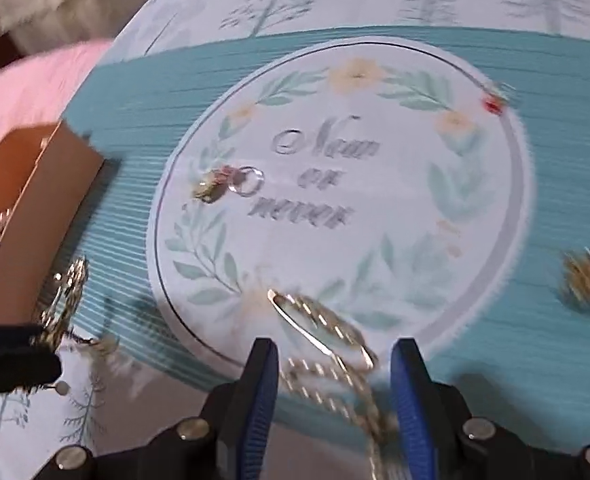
Q: closer to camera: the point at (323,324) or the point at (540,468)? Tell me briefly.
A: The point at (540,468) is nearer.
Q: The point at (167,118) and the point at (495,28): which is further from the camera? Tell me briefly.
A: Probably the point at (167,118).
Q: Which lies at a shorter distance from the camera: the point at (557,345) or the point at (43,360)? Tell me briefly.
A: The point at (557,345) is closest.
Q: What is the depth value of the point at (180,349)? Tell me briefly.
A: Depth: 19.1 centimetres.
Q: Tell me how far it is between the point at (540,468) and the point at (43,360). Tell me briefly.
A: Estimated: 17.9 centimetres.
